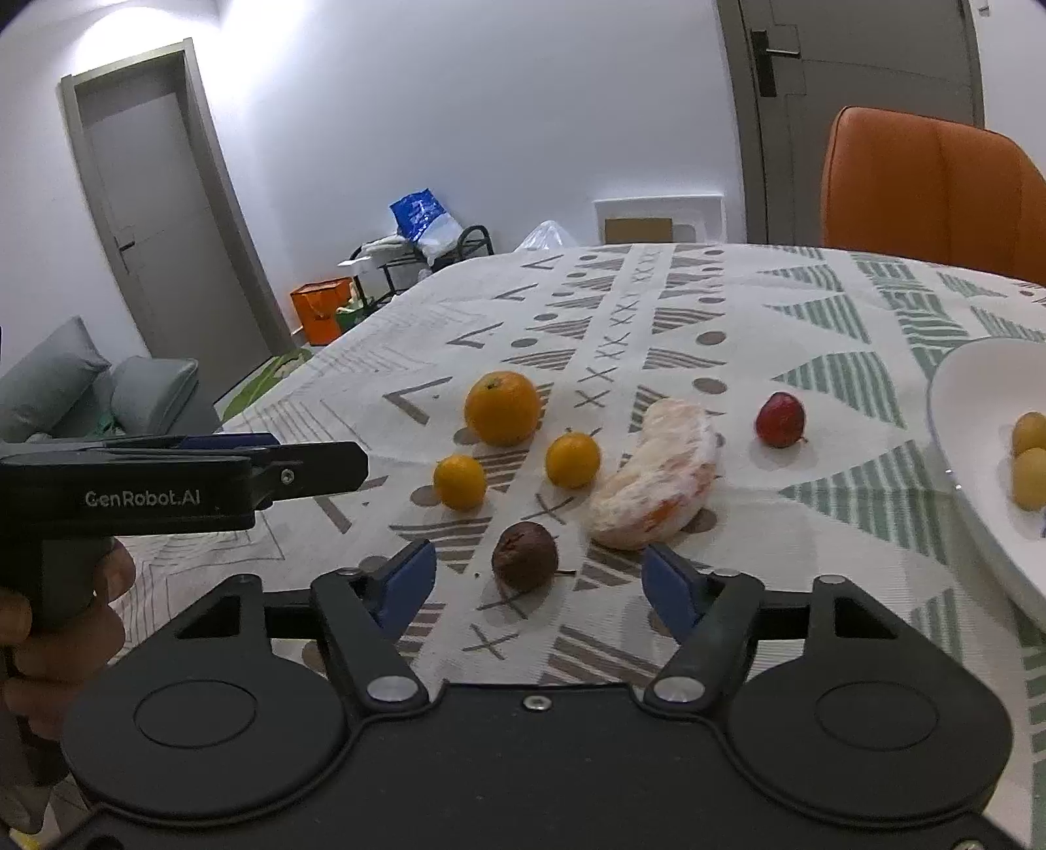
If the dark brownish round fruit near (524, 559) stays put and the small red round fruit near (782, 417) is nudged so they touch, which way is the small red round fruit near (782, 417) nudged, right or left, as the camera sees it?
Left.
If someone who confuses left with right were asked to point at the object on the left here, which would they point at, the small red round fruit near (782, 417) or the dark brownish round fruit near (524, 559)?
The small red round fruit.
